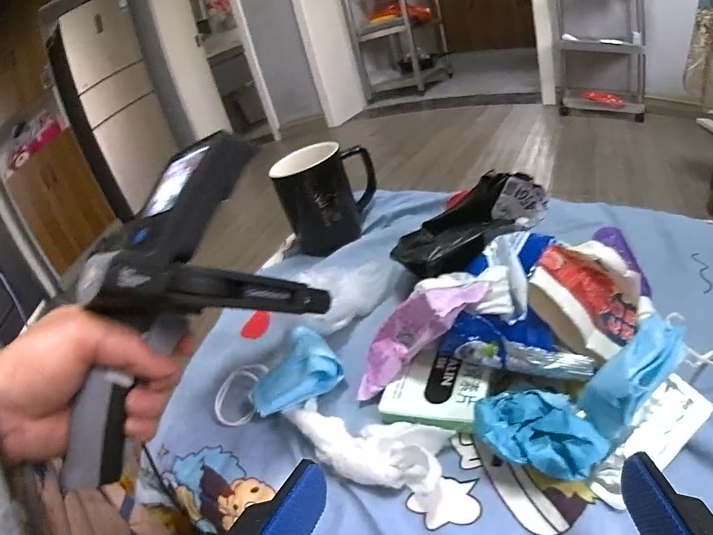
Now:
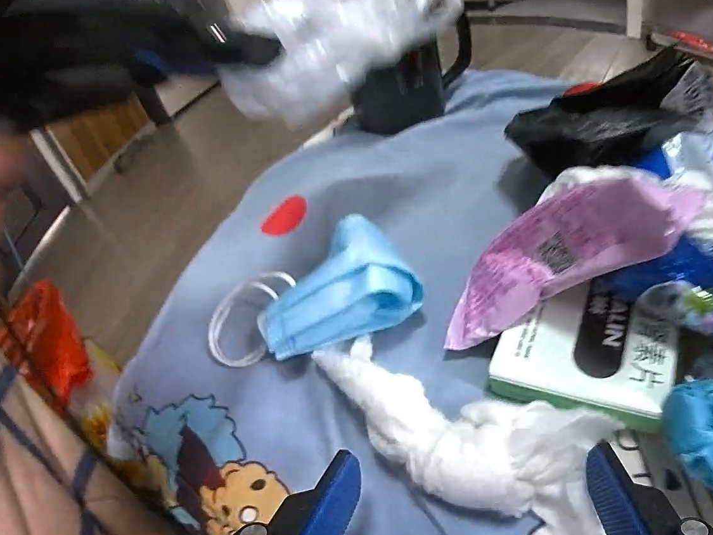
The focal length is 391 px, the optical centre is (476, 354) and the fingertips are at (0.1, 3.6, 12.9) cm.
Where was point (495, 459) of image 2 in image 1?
[375, 452]
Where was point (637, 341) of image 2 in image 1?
[462, 380]
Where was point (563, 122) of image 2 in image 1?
[421, 245]
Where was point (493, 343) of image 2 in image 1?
[381, 393]
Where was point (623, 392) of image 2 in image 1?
[453, 410]
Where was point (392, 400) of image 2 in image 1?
[323, 431]
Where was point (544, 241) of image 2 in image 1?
[398, 332]
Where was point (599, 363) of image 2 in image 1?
[439, 396]
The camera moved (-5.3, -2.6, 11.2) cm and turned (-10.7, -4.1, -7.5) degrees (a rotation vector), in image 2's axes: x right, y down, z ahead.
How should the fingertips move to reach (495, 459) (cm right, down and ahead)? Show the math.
In image 1: (375, 452)
Lens distortion: small
With the camera's turn undone = (375, 452) rotated by (10.7, 4.1, 7.5) degrees = (400, 365)
Disparity in x = 400 − 495 = -95 px
Pixels from centre = 400 − 476 = -76 px
Depth = (focal length × move right − pixels from centre × move ahead) ÷ disparity = (391 × (-5.3) − (-76) × 11.2) ÷ (-95) = (-2072.3 − (-851.2)) ÷ (-95) = -1221.1 ÷ (-95) = 12.9 cm
Right of the camera = (x − centre x) × depth ÷ focal length = (495 − 476) × 12.9 ÷ 391 = 0.6 cm
Down from the camera = (y − centre y) × depth ÷ focal length = (459 − 354) × 12.9 ÷ 391 = 3.5 cm
From the fingertips = (right, down, depth) − fingertips = (0.6, 3.5, 12.9) − (0.1, 3.6, 12.9) = (0.5, -0.1, 0.0) cm
Is that point where the fingertips would close? yes
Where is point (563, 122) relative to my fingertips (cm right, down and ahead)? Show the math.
In image 1: (421, 245)
Lens distortion: too large to triangulate
Depth by eye ≈ 17.5 cm
Right of the camera ≈ 4.6 cm
Down from the camera ≈ -12.2 cm
From the fingertips = (right, down, depth) − fingertips = (4.6, -12.2, 17.5) − (0.1, 3.6, 12.9) = (4.5, -15.8, 4.6) cm
Is that point where the fingertips would close? no
